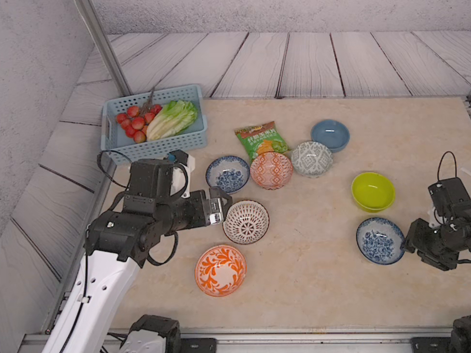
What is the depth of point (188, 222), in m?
0.645
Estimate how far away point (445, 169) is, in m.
1.056
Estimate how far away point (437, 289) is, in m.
0.839
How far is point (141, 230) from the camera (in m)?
0.497
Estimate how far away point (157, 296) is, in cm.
83.8
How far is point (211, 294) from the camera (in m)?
0.796
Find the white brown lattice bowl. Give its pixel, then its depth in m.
(246, 223), 0.930 m
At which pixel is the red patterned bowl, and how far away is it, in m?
(270, 169), 1.037 m
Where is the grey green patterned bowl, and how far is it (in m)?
(311, 158), 1.063 m
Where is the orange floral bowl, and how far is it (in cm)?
(220, 270), 85.4 cm
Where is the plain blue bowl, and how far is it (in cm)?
(334, 134), 110.2 cm
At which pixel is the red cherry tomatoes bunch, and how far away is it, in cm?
(134, 122), 111.7 cm
